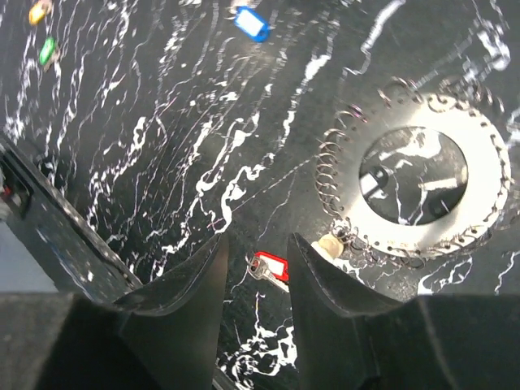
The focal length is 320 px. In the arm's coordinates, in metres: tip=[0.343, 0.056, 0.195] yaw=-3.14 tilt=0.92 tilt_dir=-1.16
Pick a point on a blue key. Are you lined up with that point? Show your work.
Blue key: pixel (248, 20)
Spot straight below the gripper: (343, 212)
Error right in the image ~ -0.103 m
Error up in the image ~ 0.201 m
Image right, in the arm's axes = (cos(yaw), sin(yaw)) = (cos(-3.14), sin(-3.14)) = (-1.000, -0.002)
Image up, in the arm's axes = (-sin(yaw), cos(yaw)) = (0.002, -1.000)
Move = error right * image right + error up * image up = -0.103 * (-1.000, -0.002) + 0.201 * (0.002, -1.000) = (0.103, -0.201) m
Target = tip + move = (0.343, 0.056) + (0.103, -0.201) = (0.446, -0.145) m
Distance to move = sqrt(0.103**2 + (-0.201)**2) = 0.226 m
Lined up (within 0.02 m)? 0.226 >= 0.02, so no
